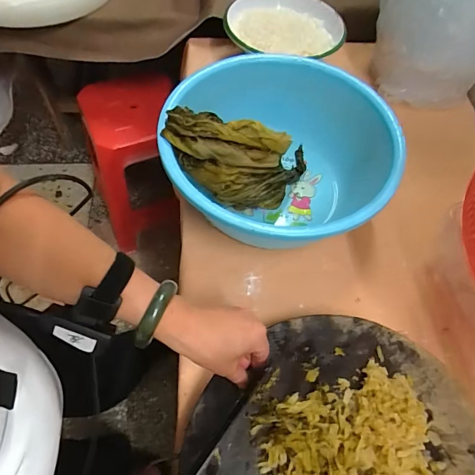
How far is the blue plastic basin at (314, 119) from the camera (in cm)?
57.2
